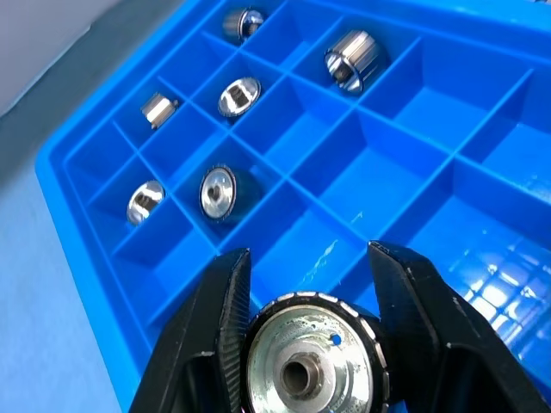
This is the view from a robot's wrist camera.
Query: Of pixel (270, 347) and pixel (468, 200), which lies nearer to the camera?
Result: Pixel (270, 347)
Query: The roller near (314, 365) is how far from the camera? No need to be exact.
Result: 0.08 m
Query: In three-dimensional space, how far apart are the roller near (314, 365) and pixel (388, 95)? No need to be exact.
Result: 0.17 m
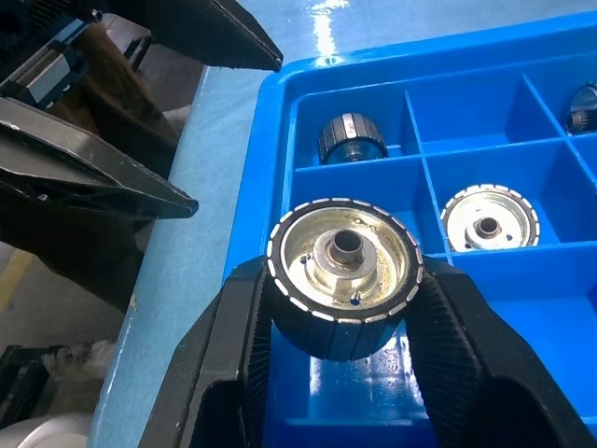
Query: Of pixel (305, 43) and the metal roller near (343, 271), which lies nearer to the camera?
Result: The metal roller near (343, 271)
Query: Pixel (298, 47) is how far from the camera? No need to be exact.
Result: 0.33 m
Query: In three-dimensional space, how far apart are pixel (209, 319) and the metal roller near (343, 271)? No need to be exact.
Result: 0.03 m
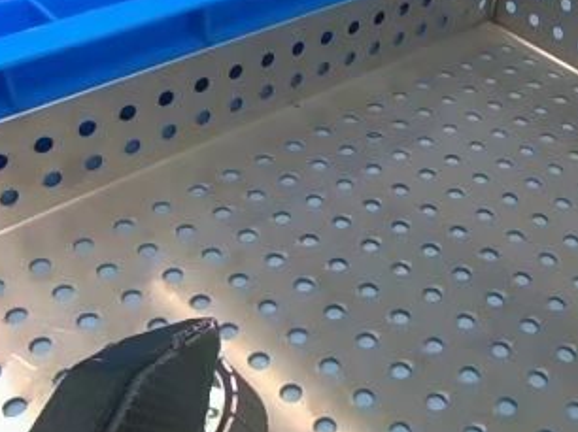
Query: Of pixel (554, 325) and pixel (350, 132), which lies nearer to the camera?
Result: Pixel (554, 325)
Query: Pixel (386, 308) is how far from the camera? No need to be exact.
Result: 0.27 m
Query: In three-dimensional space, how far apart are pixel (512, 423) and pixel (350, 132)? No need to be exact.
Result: 0.16 m
